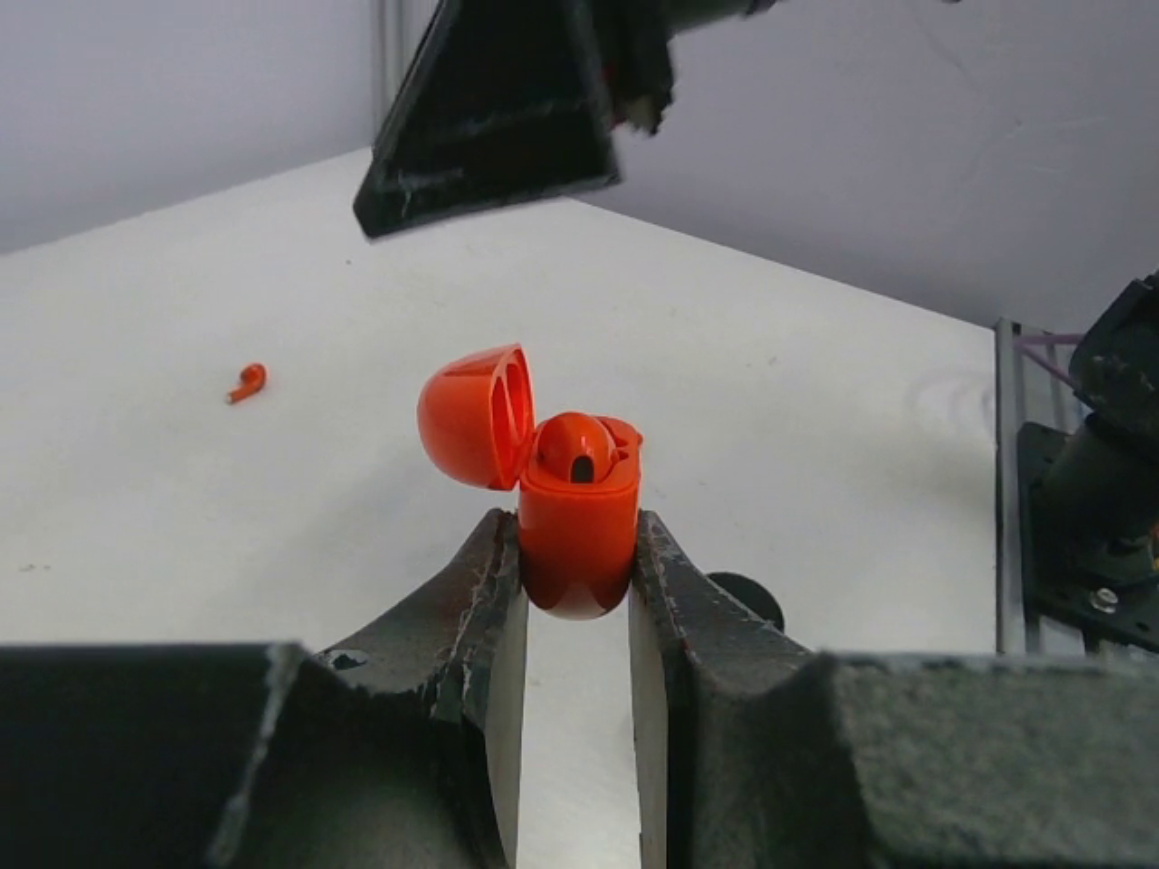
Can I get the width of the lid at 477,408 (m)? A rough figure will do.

About 0.02 m.

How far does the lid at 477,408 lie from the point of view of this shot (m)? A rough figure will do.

About 0.12 m.

